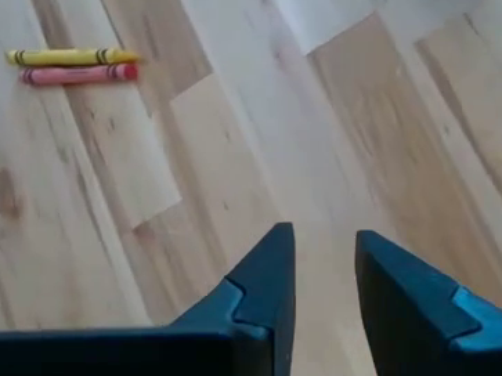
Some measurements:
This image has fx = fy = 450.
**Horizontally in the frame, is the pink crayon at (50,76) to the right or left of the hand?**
left

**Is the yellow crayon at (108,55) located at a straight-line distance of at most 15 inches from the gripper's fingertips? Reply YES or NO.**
YES

